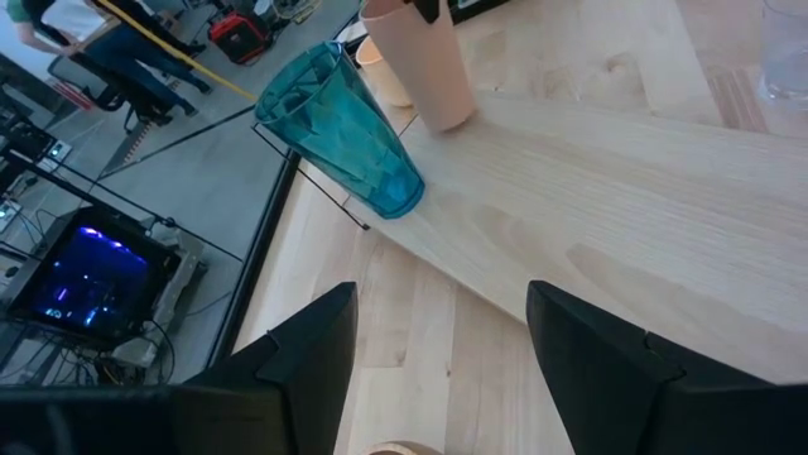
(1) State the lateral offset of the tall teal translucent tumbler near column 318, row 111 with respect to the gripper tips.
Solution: Left: 7.6 centimeters
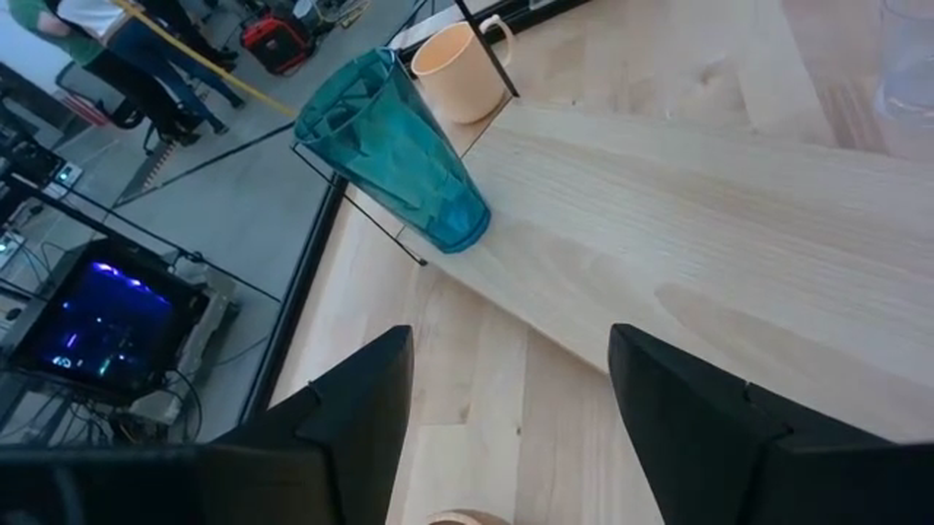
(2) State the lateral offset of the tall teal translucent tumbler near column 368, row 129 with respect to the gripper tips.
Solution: Left: 7.6 centimeters
